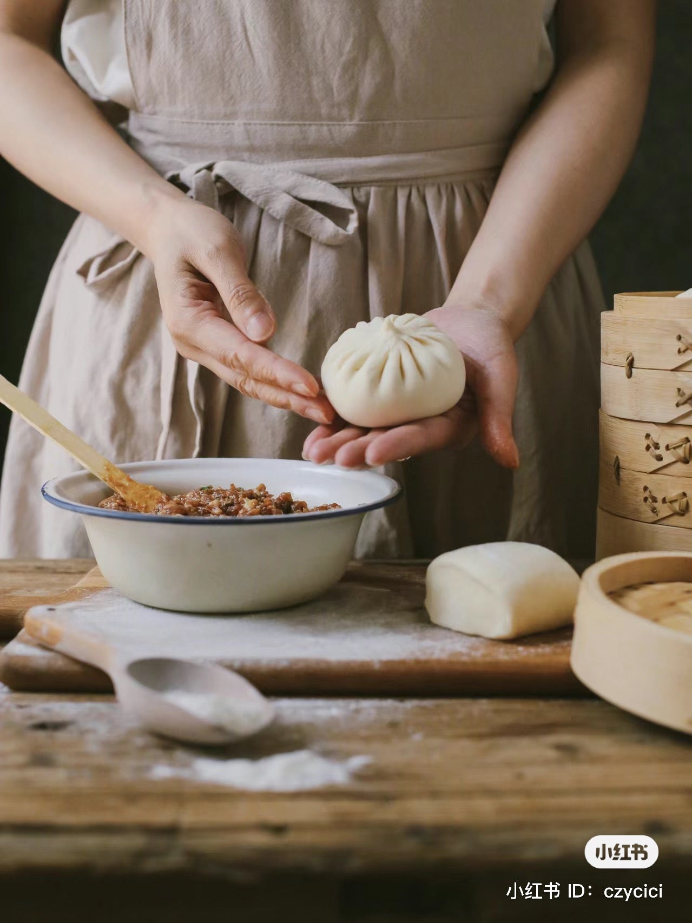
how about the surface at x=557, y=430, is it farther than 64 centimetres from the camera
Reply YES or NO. YES
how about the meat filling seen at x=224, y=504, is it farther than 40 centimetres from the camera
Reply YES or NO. YES
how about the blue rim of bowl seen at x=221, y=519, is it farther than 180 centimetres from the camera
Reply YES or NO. NO
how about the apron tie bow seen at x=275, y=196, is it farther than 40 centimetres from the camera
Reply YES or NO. YES
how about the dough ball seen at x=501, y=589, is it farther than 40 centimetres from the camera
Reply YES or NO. YES
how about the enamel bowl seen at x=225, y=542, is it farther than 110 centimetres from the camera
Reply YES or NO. NO
